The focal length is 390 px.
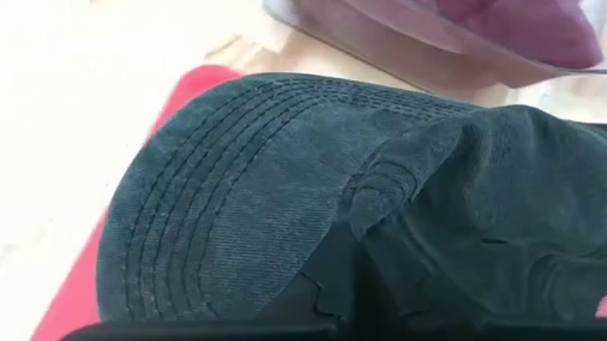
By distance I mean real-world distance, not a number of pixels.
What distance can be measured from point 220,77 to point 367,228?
0.133 meters

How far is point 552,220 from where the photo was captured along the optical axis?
13.4 cm

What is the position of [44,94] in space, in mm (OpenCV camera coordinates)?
(-173, -51, 264)

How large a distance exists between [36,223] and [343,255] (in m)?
0.243

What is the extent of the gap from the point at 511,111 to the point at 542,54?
8.6cm

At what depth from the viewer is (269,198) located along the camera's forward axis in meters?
0.123

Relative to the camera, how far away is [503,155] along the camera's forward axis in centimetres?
12.9

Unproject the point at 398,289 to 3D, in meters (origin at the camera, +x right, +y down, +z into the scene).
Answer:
(0.017, 0.021, 0.067)

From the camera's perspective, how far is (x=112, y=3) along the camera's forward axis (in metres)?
0.283

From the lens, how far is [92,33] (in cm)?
27.6

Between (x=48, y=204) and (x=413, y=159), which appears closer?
(x=413, y=159)

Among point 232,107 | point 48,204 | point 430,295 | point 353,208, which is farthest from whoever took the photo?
point 48,204

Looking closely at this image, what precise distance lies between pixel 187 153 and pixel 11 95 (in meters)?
0.213

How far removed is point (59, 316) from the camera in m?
0.179

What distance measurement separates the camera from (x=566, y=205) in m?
0.135

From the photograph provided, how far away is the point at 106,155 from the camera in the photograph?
25.9 cm

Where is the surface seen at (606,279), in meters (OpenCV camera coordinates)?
(0.113, 0.041, 0.139)

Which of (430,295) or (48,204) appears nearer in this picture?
(430,295)

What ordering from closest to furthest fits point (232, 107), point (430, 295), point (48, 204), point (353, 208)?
point (430, 295) → point (353, 208) → point (232, 107) → point (48, 204)

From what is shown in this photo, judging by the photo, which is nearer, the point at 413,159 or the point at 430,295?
the point at 430,295

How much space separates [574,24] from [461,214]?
12.9cm

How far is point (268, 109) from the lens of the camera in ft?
0.432

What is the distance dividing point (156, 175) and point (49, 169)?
0.176 meters
